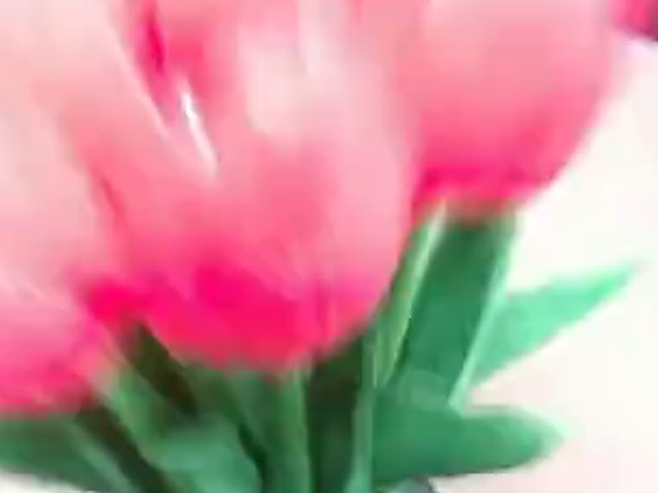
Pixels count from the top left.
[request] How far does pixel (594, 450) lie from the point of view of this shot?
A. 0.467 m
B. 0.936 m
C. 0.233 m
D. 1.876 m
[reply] A
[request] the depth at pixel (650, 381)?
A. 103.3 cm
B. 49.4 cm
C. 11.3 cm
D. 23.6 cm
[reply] B
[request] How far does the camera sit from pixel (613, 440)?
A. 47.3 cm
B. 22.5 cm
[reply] A
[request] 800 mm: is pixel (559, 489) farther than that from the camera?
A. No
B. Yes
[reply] A
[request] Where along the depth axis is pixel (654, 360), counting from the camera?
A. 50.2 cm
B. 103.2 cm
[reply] A
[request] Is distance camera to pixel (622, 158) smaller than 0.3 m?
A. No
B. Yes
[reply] A
